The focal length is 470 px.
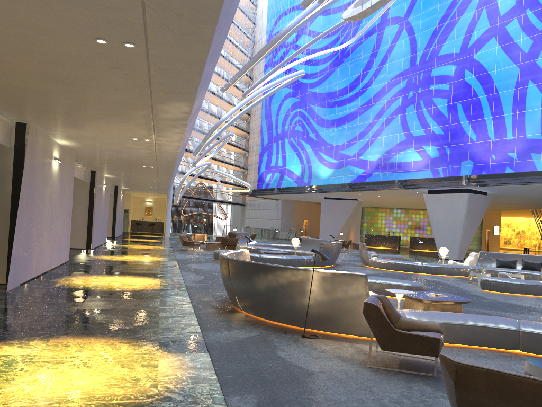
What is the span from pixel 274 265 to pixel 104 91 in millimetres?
3669

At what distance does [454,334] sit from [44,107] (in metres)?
7.80

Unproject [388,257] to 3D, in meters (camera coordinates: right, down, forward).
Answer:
(5.41, 1.76, 21.64)

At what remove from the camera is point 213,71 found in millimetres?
7613

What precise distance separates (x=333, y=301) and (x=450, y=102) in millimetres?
24871

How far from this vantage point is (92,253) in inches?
737

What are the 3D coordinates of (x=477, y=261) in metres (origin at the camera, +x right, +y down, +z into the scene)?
(7.99, 1.63, 18.19)

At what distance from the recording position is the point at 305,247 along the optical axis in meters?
21.9

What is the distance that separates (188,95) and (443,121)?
81.4ft

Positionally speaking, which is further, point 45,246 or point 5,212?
point 45,246

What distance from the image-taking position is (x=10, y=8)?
4.30 m

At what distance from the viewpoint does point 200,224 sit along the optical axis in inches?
1776

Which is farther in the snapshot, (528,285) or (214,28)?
(528,285)

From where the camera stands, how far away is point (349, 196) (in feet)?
127

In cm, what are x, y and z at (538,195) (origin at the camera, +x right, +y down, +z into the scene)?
(1533, -139, 2693)

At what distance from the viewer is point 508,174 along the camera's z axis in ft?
75.2

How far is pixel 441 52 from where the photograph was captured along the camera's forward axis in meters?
28.9

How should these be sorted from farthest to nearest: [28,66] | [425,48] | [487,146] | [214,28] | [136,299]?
[425,48] → [487,146] → [136,299] → [28,66] → [214,28]

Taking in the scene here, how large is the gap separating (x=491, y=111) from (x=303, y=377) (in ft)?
82.0

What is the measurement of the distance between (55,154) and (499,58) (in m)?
23.4

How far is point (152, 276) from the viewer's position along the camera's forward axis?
1256cm

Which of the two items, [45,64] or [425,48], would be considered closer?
[45,64]

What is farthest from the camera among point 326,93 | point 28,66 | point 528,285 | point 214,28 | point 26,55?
point 326,93
